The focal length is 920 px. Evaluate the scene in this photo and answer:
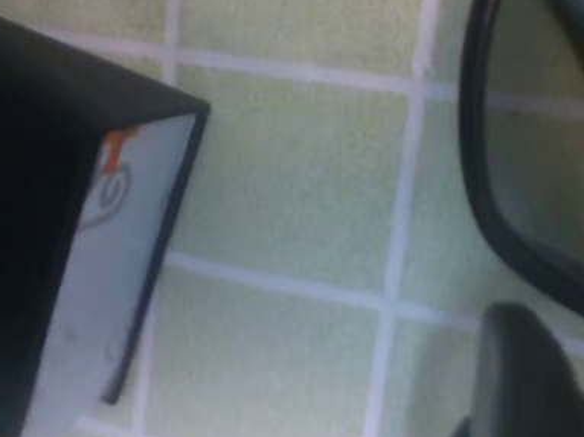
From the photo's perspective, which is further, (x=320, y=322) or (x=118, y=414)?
(x=118, y=414)

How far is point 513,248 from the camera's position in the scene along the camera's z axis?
0.163 meters

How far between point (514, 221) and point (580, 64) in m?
0.029

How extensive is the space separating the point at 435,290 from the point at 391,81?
0.040m

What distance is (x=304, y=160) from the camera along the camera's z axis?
179mm

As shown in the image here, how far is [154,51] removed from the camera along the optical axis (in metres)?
0.187

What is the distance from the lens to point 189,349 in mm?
196

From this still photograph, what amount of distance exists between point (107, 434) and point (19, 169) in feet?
0.249

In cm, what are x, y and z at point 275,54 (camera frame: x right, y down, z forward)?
(-0.3, -3.2, 17.7)

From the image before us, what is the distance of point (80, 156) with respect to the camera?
15.3cm

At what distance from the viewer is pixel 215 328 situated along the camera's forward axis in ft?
0.633

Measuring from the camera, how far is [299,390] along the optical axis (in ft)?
0.620

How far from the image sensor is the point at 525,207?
0.543ft

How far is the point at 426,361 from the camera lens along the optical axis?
0.178 meters

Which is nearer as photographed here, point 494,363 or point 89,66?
point 494,363

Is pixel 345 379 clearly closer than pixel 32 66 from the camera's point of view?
No

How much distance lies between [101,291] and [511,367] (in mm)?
93

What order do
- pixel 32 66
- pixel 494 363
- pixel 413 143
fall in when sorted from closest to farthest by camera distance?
pixel 494 363, pixel 32 66, pixel 413 143

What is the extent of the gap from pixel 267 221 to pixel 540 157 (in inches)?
2.15

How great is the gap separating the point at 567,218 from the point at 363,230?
0.038 m

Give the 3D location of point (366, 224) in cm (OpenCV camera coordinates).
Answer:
(1.4, 0.1, 17.7)

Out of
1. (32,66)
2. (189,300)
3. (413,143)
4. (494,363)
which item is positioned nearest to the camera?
(494,363)

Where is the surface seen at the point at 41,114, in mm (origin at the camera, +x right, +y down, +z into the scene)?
(-41, -17, 153)
